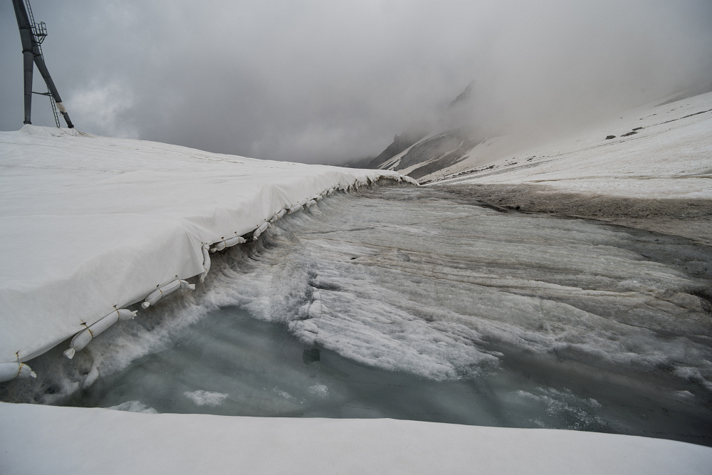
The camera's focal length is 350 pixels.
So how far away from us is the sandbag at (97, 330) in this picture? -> In camera coordinates, the sandbag at (97, 330) has a depth of 3.81 metres.
